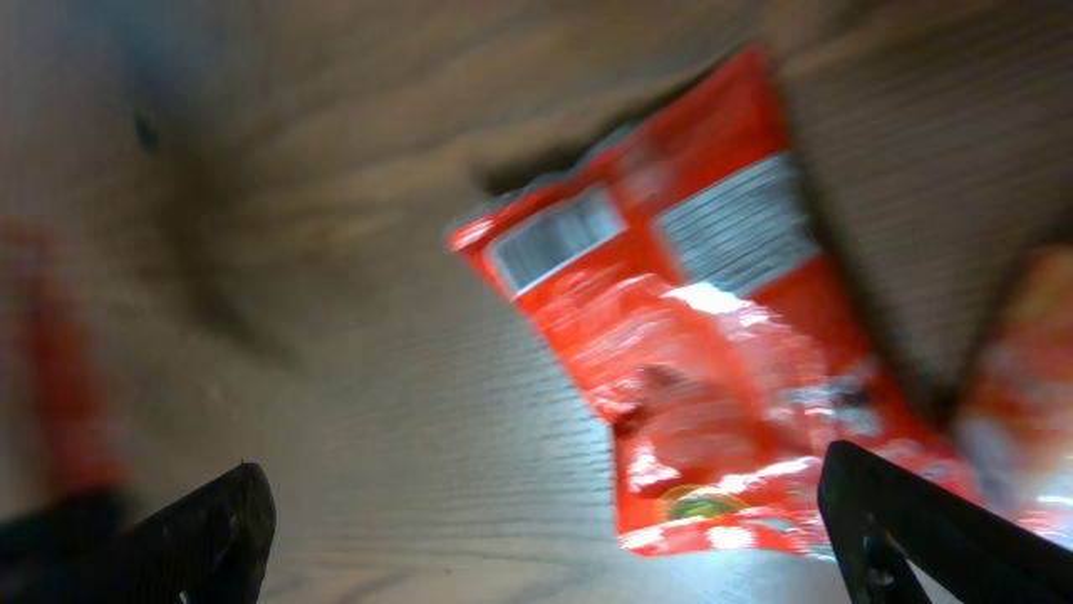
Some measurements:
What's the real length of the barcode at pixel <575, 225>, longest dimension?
About 4.3 centimetres

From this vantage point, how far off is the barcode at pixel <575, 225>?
About 16.8 centimetres

